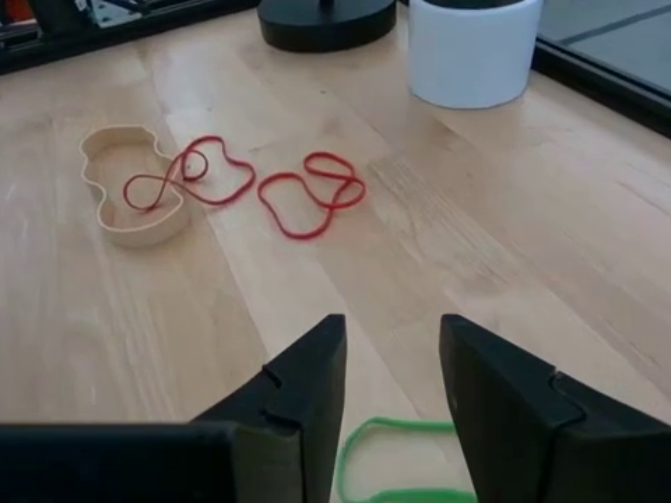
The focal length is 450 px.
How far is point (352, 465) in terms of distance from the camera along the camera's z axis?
181 millimetres

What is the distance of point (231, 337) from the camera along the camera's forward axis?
231 mm

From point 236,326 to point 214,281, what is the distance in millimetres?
37

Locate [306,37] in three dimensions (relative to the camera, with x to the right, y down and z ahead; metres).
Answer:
(-0.028, -0.212, 0.448)

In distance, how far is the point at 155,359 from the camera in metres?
0.227

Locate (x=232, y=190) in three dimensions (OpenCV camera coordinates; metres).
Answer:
(-0.071, -0.042, 0.316)

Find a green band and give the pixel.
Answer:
[386,461]

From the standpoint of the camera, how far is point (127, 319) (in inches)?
9.73

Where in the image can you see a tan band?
[137,196]

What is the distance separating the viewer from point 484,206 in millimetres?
277

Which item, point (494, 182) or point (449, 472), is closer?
point (449, 472)

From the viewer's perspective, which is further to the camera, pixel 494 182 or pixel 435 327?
pixel 494 182

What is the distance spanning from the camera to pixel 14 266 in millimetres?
287

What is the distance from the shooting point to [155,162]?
1.155 ft

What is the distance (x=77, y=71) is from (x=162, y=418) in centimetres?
44.2

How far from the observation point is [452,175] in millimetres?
301

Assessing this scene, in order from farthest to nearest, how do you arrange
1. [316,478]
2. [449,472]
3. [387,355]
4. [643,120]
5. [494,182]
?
[643,120]
[494,182]
[387,355]
[449,472]
[316,478]

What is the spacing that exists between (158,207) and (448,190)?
195 mm

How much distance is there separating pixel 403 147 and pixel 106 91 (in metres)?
0.312
